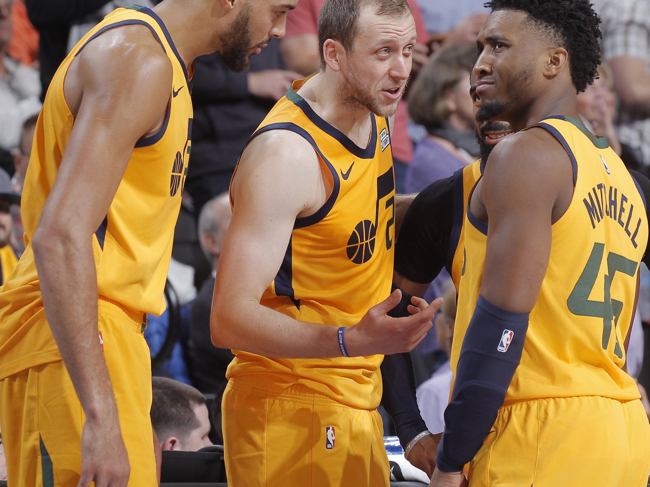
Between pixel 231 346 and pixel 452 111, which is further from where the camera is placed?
pixel 452 111

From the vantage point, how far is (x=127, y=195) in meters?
5.33

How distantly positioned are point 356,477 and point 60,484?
121 cm

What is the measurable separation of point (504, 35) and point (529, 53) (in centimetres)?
11

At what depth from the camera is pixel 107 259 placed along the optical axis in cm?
527

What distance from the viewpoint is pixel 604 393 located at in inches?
201

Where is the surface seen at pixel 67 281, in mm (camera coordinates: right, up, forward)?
(-606, -89, 4870)

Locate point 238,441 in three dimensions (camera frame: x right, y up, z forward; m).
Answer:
(-0.26, -0.59, 6.14)

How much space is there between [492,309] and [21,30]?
11.7 meters

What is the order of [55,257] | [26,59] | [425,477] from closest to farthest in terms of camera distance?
[55,257] < [425,477] < [26,59]

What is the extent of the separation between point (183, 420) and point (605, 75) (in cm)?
500

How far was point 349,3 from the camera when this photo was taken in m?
6.41

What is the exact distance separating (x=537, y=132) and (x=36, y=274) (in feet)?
4.36

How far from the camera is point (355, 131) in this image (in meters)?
6.30

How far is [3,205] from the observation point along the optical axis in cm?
1125

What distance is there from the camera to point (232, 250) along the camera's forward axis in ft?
19.0

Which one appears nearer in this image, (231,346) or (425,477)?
(231,346)

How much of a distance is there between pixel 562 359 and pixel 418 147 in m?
6.67

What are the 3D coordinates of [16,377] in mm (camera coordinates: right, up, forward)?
(-790, -343, 5307)

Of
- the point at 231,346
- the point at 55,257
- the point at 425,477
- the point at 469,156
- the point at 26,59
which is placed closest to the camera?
the point at 55,257

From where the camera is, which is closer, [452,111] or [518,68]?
[518,68]

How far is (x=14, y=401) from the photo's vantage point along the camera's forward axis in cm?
530

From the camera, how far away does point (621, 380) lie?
17.3 ft
